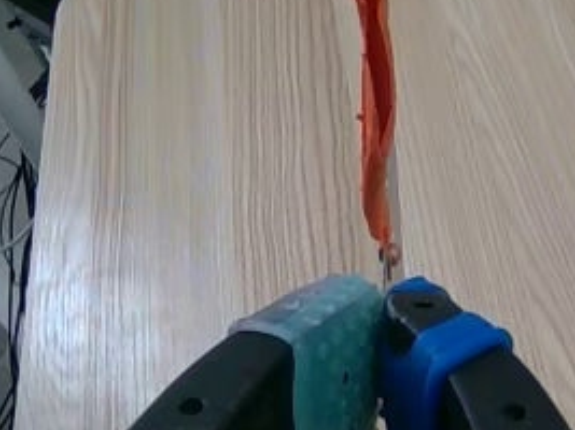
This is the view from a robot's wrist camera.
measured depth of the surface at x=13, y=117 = 0.96 m
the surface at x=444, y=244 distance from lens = 0.48 m
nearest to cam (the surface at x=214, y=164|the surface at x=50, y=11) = the surface at x=214, y=164
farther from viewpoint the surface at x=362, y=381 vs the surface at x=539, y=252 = the surface at x=539, y=252
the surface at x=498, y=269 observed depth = 0.46 m
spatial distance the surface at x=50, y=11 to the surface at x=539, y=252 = 0.86 m
